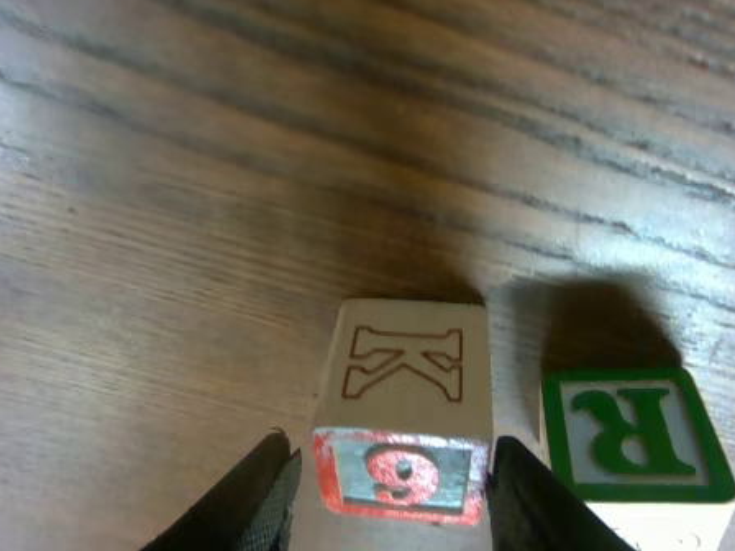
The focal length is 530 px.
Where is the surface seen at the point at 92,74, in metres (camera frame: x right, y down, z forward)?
(-0.043, -0.032, 0.085)

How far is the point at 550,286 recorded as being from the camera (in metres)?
0.10

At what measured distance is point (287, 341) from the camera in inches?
4.67

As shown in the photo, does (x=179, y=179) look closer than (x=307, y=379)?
Yes

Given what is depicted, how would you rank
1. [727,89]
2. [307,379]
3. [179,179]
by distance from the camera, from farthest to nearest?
[307,379], [179,179], [727,89]

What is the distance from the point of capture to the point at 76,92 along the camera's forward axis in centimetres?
8.7

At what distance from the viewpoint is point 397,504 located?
0.310 feet

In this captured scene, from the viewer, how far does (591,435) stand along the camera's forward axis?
0.324 ft

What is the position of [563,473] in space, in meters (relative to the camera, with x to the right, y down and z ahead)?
(0.035, 0.036, 0.095)

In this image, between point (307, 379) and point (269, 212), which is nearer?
point (269, 212)

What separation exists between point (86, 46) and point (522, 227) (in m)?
0.07

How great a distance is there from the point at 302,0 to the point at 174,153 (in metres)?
0.04

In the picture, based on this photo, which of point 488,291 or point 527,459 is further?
point 488,291

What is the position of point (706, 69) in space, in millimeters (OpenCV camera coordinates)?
(47, -29, 71)

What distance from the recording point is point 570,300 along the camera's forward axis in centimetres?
10.0

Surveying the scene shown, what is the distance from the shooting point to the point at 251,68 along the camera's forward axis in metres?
0.08

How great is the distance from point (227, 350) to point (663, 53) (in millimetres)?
101

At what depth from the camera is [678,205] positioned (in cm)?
8.5

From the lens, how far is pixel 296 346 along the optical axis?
0.390 ft

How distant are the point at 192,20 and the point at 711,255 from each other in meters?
0.09

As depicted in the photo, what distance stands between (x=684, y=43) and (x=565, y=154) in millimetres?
21

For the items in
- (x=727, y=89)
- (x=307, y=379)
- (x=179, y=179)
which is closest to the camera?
(x=727, y=89)
